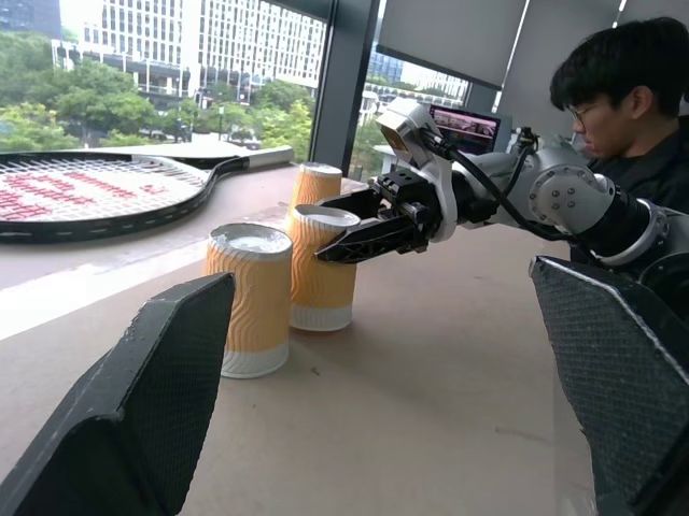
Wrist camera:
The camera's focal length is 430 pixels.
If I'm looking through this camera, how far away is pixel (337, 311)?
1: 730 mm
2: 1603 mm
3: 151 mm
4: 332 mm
4

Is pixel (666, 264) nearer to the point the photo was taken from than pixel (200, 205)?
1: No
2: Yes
2

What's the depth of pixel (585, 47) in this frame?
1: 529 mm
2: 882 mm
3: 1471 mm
2

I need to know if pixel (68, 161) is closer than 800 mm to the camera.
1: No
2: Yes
2

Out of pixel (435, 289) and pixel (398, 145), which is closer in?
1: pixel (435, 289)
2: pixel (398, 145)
2

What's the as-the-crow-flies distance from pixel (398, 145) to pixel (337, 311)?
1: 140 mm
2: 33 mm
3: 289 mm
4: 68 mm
1

